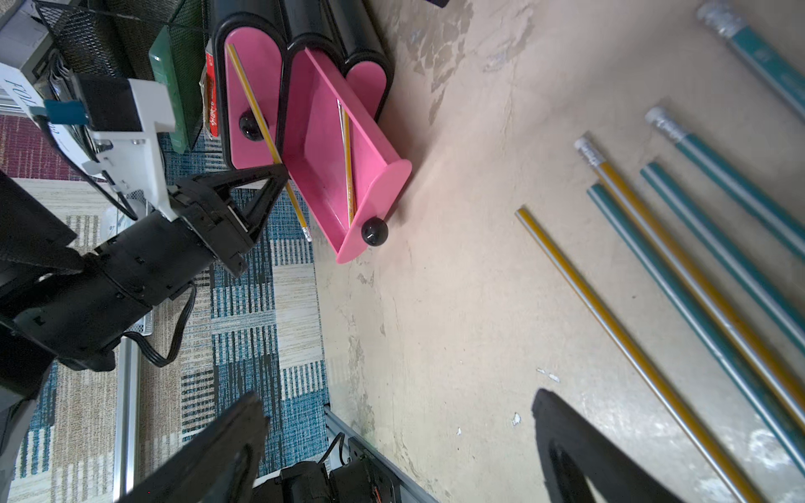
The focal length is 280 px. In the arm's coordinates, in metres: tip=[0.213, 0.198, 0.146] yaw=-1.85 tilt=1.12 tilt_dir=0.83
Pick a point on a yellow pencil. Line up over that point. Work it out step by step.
Yellow pencil: at (230, 47)
Going straight down, the gripper lands at: (609, 341)
Error right in the image ≈ -0.231 m
Error up in the image ≈ 0.217 m
Image right, in the arm's axes = (cos(yaw), sin(yaw)) = (cos(-1.85), sin(-1.85)) = (-0.276, -0.961)
Image up, in the arm's axes = (-sin(yaw), cos(yaw)) = (0.961, -0.276)
Move = error right · image right + error up · image up = -0.231 · (-0.276, -0.961) + 0.217 · (0.961, -0.276) = (0.272, 0.162) m
New position = tip + move = (0.213, 0.198) + (0.272, 0.162) = (0.485, 0.360) m
Length of the move = √(0.272² + 0.162²) = 0.317 m
Lined up already (within 0.02 m)? 0.317 ≥ 0.02, so no
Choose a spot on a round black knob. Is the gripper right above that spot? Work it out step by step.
Round black knob: at (375, 229)
Going straight down, the gripper lands at: (609, 341)
Error right in the image ≈ -0.206 m
Error up in the image ≈ 0.062 m
Image right, in the arm's axes = (cos(yaw), sin(yaw)) = (cos(-1.85), sin(-1.85)) = (-0.276, -0.961)
Image up, in the arm's axes = (-sin(yaw), cos(yaw)) = (0.961, -0.276)
Move = error right · image right + error up · image up = -0.206 · (-0.276, -0.961) + 0.062 · (0.961, -0.276) = (0.116, 0.181) m
New position = tip + move = (0.213, 0.198) + (0.116, 0.181) = (0.329, 0.379) m
Length of the move = √(0.116² + 0.181²) = 0.215 m
Lined up (within 0.02 m)? 0.215 ≥ 0.02, so no
